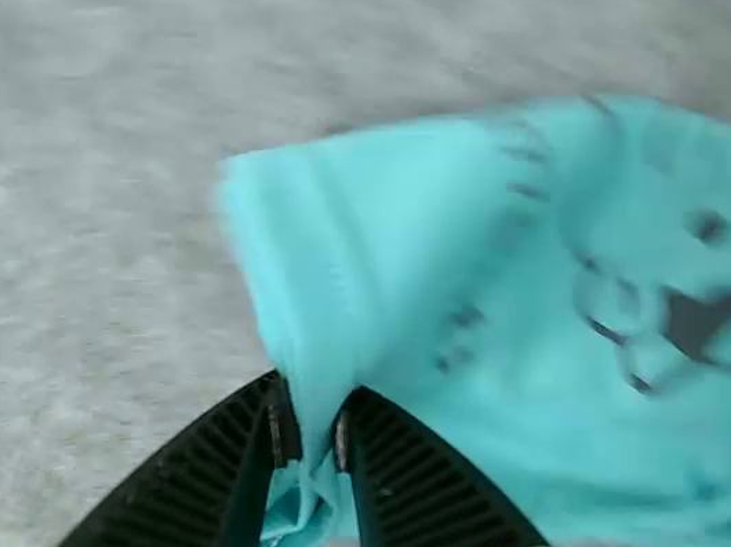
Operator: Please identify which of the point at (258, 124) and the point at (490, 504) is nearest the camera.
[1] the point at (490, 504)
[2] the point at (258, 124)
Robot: 1
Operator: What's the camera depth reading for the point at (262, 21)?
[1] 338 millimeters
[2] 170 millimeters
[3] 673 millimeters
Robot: 2
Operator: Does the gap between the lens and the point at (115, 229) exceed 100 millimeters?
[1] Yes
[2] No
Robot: 1
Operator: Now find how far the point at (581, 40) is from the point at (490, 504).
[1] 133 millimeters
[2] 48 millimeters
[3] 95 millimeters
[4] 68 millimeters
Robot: 1
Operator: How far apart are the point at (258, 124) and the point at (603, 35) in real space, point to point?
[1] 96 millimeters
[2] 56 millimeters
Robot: 1
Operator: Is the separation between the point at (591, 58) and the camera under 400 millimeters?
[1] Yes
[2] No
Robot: 1
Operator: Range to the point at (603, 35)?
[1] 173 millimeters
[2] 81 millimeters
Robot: 1
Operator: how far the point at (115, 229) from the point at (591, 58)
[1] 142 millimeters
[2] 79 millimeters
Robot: 1
